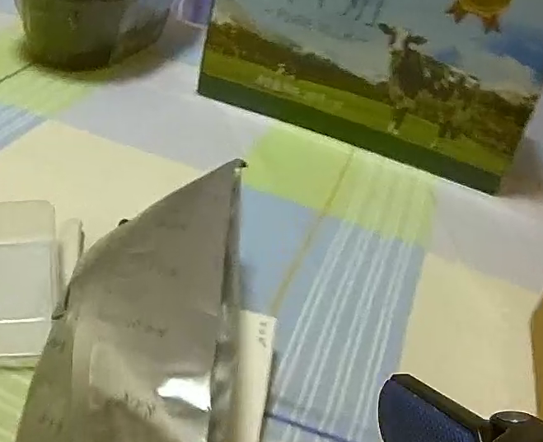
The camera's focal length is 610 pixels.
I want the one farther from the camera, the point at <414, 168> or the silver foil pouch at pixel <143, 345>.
Farther: the point at <414, 168>

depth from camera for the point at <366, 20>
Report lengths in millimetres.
Close to 452 mm.

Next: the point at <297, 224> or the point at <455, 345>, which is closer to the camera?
The point at <455, 345> is closer.

